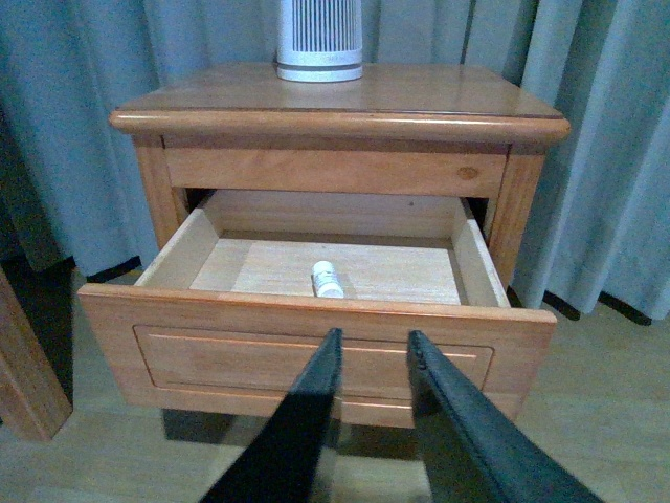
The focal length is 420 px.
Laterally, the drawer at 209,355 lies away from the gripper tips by 4.6 in to the left.
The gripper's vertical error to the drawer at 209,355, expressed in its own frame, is 7.3 in down.
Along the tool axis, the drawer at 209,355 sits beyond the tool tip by 7.6 in.
